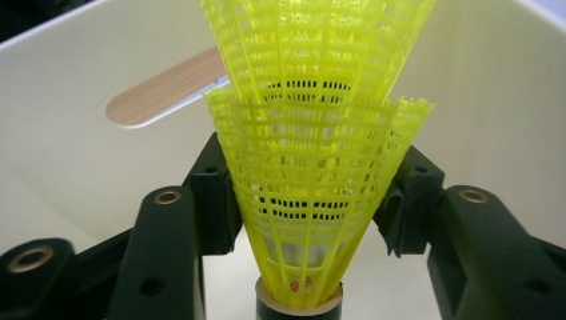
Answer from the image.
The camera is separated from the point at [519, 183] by 19.3cm.
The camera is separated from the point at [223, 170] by 8.2cm.
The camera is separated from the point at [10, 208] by 14.7cm.
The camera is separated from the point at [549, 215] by 18.3cm.
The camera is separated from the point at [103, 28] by 10.6cm.
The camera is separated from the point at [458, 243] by 6.4cm.
